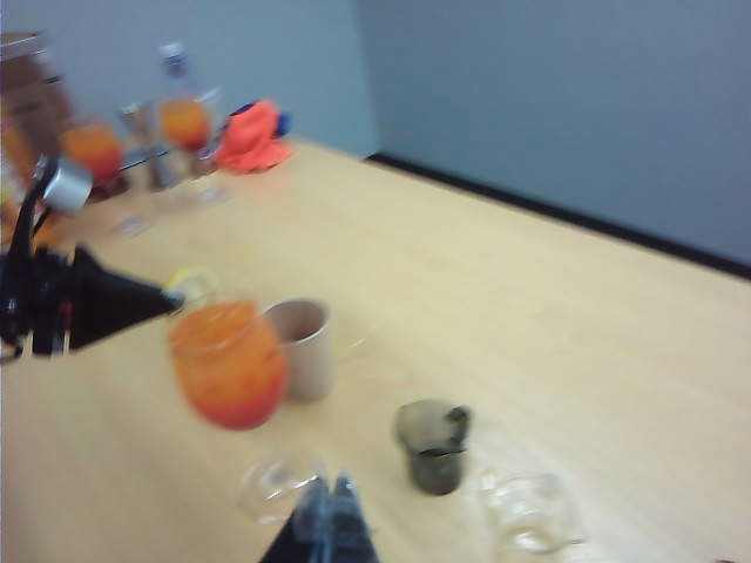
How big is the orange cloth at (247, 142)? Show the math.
Real size: about 14.6 cm
Endpoints: (215, 159), (276, 128)
Apparent size = sqrt((276 - 215)^2 + (159 - 128)^2) = 68 px
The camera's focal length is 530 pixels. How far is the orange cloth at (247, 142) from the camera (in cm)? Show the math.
Depth = focal length * real size / apparent size = 530 * 14.6 / 68 = 113.8 cm
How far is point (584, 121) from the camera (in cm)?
179.1
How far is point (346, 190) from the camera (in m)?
0.976
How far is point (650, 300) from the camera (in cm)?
63.0
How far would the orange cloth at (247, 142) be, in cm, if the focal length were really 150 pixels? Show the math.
Depth = focal length * real size / apparent size = 150 * 14.6 / 68 = 32.2 cm
